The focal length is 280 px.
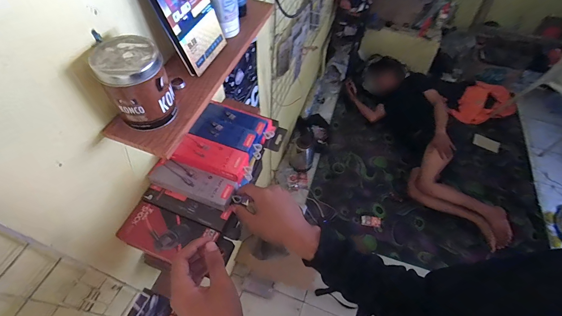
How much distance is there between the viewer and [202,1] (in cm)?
43.0

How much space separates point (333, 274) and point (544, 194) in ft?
6.779

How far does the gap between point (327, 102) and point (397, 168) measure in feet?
2.391

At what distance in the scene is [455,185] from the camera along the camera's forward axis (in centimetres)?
167.5

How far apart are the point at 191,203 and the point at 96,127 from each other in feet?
0.655

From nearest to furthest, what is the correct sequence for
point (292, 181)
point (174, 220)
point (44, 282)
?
1. point (44, 282)
2. point (174, 220)
3. point (292, 181)

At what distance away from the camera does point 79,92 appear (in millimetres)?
334

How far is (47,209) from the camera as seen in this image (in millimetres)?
348

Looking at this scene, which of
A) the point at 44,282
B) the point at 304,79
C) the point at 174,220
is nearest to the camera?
the point at 44,282

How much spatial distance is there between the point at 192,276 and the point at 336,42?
2.345 m

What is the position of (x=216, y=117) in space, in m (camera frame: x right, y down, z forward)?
(-0.132, -0.083, 0.580)

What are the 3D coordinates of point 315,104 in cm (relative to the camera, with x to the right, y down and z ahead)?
(25.8, -40.4, 211.4)

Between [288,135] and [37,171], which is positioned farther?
[288,135]

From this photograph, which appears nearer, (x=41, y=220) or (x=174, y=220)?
(x=41, y=220)

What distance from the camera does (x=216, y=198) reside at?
489 mm

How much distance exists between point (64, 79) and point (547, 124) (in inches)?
105.88

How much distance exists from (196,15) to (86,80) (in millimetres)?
183

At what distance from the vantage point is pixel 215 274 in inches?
13.78

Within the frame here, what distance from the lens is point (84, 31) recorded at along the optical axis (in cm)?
31.7

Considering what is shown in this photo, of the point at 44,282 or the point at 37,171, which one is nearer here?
the point at 37,171

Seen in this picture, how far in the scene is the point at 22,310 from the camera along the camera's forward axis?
0.338m

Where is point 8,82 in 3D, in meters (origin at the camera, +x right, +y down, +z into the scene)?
(-0.256, -0.071, 0.266)

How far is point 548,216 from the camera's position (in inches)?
66.46
